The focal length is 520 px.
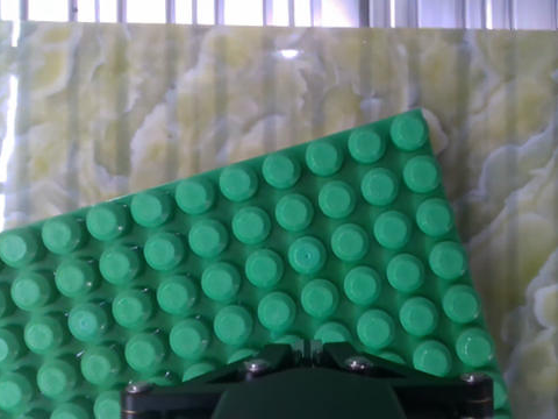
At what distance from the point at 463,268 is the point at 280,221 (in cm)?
13.1

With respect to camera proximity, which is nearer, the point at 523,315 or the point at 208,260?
the point at 208,260

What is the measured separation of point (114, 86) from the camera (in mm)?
437

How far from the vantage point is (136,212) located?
0.37m

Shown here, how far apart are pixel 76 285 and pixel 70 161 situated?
0.12 meters

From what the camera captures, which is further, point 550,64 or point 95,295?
point 550,64

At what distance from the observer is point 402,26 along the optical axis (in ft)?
1.40

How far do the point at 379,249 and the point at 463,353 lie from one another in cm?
9.1

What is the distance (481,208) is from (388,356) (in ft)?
0.49

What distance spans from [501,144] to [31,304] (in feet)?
1.22

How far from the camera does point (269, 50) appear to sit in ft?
1.41

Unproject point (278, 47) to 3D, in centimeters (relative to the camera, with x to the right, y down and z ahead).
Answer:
(0.0, -13.3, 43.0)

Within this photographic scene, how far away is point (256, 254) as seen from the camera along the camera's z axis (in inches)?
14.51

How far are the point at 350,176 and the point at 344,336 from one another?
0.11 m

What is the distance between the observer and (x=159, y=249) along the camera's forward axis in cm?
36.9

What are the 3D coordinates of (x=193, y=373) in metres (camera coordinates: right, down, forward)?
(-0.058, 0.112, 0.369)

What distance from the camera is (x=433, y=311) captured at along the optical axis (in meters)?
0.36

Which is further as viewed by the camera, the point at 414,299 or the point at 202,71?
the point at 202,71

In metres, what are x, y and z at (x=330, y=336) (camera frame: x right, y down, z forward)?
(0.036, 0.088, 0.361)

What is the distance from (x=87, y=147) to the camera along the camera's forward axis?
0.44m

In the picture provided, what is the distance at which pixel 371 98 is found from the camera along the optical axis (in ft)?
1.40
